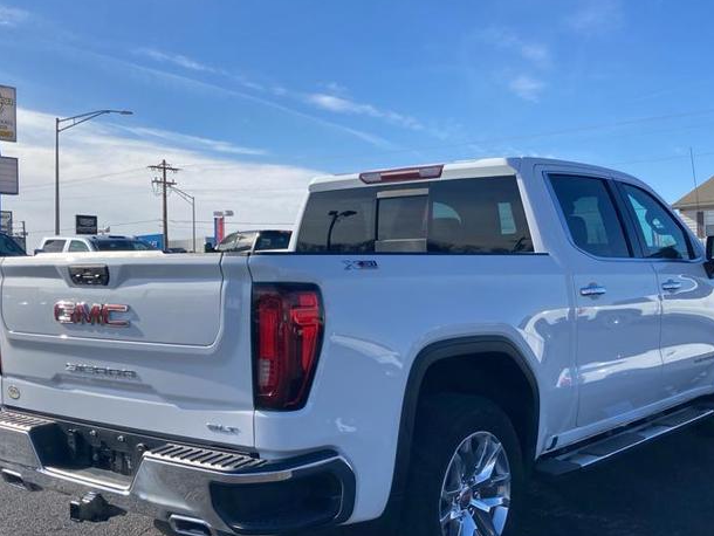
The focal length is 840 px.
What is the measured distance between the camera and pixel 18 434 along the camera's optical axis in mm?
3781

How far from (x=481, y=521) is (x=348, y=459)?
104 cm

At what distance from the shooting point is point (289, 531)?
298cm

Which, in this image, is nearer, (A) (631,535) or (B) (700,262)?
(A) (631,535)

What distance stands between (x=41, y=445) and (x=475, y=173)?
2741mm

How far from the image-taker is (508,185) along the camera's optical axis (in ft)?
15.6

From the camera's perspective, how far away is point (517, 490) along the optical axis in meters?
4.01

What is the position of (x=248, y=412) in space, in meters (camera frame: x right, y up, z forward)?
(-0.39, -0.53, 3.04)

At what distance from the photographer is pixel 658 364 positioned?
5.29 metres

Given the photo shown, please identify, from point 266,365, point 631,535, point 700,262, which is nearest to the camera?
point 266,365

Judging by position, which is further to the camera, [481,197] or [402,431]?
[481,197]

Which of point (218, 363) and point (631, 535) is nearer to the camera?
point (218, 363)

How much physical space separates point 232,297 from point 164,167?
62.8m

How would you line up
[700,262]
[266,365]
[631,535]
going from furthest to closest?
[700,262] > [631,535] > [266,365]

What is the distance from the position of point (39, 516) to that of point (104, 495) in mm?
1878

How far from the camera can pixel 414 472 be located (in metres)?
3.45

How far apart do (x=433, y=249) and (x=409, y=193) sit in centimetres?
42

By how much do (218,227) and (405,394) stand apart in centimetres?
5366

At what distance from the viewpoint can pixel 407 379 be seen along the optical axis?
337cm

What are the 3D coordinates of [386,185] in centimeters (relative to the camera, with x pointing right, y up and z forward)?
(19, 52, 530)

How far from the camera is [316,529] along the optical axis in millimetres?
3065

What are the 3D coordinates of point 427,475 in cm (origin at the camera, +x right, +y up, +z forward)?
(29, -87, 345)

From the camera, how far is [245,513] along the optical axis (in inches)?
117
